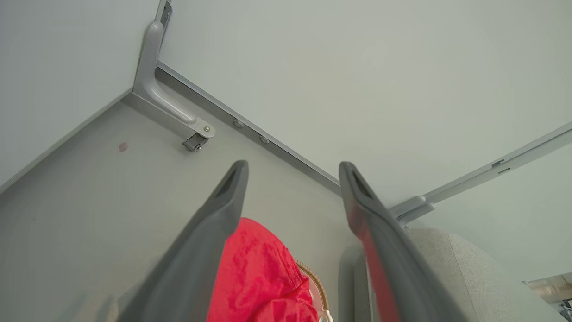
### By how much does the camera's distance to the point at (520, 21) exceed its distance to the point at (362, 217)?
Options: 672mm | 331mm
331mm

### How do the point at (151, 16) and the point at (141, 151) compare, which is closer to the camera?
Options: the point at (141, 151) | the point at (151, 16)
the point at (151, 16)

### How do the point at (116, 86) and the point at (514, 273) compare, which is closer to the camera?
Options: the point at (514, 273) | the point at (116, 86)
the point at (116, 86)

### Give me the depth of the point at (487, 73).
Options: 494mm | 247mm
494mm

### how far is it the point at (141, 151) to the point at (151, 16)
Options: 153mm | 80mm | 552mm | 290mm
290mm

